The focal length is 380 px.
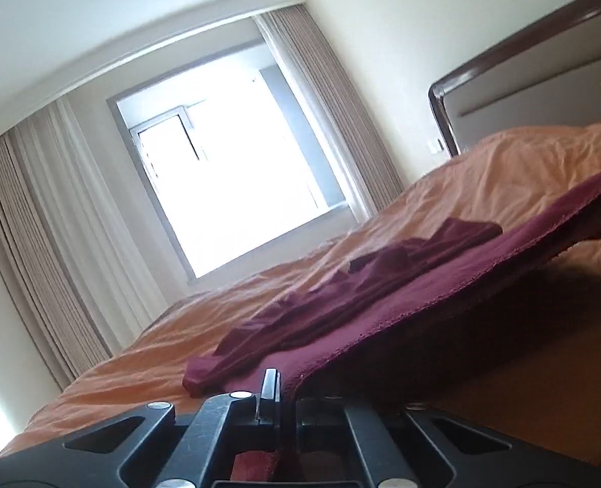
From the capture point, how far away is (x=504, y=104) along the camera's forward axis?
1.580 meters

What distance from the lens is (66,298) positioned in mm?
2481

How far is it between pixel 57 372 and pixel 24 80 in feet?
7.587

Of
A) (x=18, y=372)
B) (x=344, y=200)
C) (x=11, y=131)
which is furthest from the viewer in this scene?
(x=344, y=200)

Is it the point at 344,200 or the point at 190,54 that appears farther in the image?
the point at 344,200

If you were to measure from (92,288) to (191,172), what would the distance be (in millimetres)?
1487

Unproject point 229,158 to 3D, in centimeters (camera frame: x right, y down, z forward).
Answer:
(-67.8, -84.5, 362.0)

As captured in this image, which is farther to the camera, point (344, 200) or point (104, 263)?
point (344, 200)

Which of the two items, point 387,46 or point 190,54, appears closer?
point 387,46

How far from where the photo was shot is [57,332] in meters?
2.427

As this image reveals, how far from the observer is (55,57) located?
2.184 meters

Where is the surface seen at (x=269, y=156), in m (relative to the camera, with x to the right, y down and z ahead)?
(-0.306, -0.875, 3.716)

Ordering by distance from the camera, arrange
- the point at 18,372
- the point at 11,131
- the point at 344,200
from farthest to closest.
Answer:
1. the point at 344,200
2. the point at 11,131
3. the point at 18,372

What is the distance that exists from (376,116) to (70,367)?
3.159 m

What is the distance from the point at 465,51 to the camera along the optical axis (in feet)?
5.726

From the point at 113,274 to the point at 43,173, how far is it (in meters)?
1.015

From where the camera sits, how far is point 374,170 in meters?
3.079

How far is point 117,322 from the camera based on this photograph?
8.554 feet

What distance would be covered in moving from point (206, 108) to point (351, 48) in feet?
5.205

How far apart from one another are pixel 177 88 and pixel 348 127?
156.0 cm

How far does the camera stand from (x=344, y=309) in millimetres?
466

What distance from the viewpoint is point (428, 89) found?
2240 millimetres

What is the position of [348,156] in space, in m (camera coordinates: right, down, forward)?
(0.390, -0.716, 3.031)
